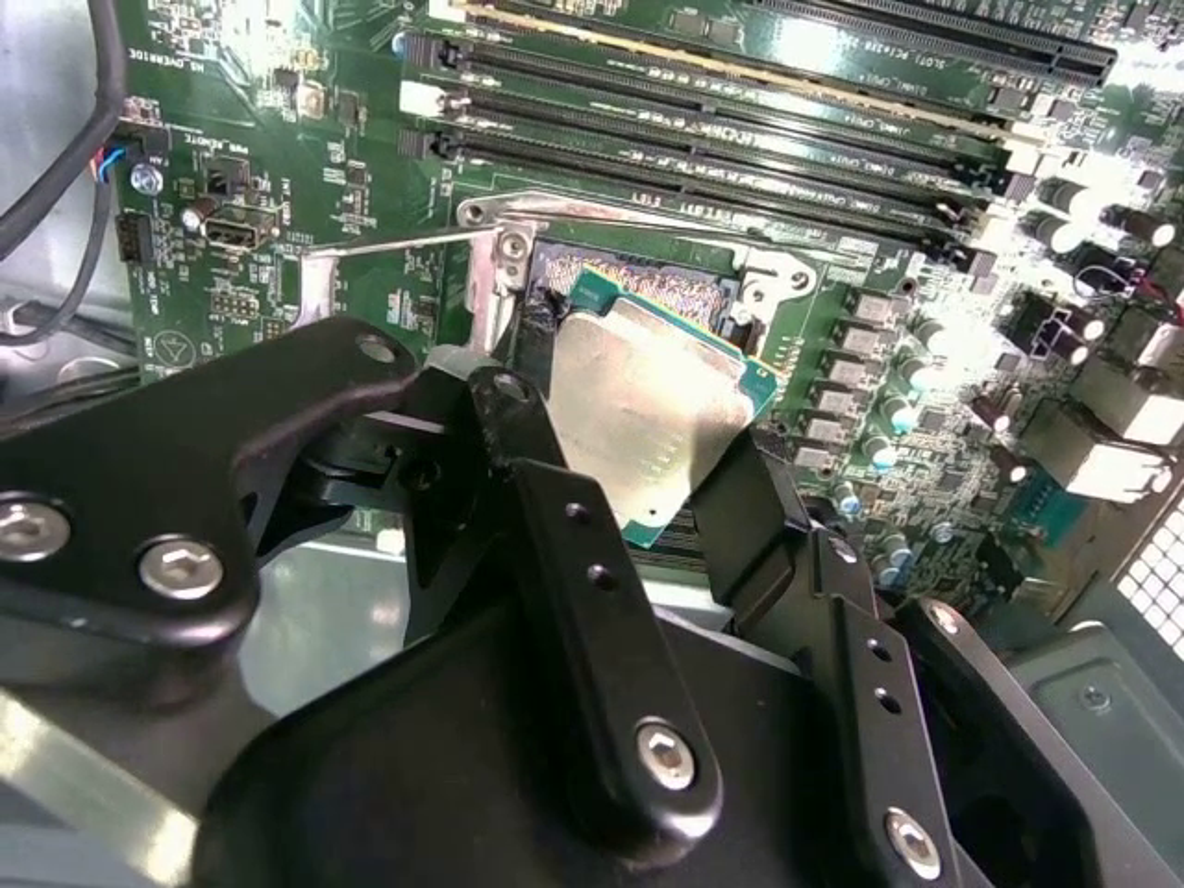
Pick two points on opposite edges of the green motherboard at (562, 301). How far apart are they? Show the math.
Real size ≈ 29.9 cm
Endpoints: (134, 301), (1170, 301)
Size in the image = 1170 − 134 = 1036 px
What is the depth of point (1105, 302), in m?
0.214
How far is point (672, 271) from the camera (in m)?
0.205
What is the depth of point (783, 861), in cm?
6.8
